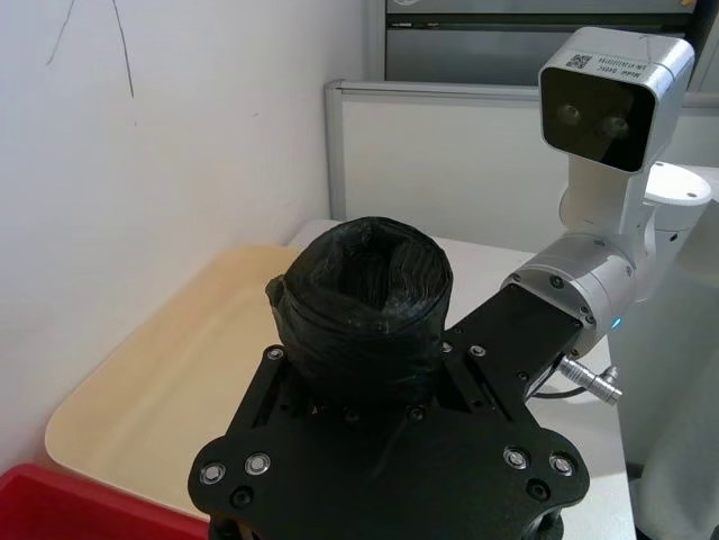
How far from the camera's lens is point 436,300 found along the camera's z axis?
0.129 meters

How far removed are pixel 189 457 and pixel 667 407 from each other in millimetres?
1051

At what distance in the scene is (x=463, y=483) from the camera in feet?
0.376

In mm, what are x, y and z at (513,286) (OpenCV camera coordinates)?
(80, 8, 228)

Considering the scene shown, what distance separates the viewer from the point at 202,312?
0.608 metres

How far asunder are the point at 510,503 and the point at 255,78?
0.655 metres

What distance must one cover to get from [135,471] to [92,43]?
0.410 meters

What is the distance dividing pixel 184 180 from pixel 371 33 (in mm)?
707

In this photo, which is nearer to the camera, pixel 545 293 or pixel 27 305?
pixel 545 293

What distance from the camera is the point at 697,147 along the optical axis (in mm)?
767

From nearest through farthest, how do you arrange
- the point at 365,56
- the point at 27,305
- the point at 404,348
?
1. the point at 404,348
2. the point at 27,305
3. the point at 365,56

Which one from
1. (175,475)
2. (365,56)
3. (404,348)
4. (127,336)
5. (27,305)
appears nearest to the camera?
(404,348)

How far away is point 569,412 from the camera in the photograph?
549 mm

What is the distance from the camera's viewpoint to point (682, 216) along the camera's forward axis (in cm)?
25.0

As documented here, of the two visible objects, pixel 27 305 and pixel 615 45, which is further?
pixel 27 305

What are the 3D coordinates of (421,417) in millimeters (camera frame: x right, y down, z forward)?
(19, 44, 134)

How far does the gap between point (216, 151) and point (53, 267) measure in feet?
0.873

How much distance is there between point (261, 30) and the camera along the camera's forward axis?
0.626 meters

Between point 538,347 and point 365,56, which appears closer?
point 538,347

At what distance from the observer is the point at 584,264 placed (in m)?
0.219

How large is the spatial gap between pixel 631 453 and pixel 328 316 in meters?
1.279

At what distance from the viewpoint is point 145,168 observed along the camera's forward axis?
1.556 ft

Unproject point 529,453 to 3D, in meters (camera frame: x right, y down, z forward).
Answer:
(0.047, 0.050, 0.120)
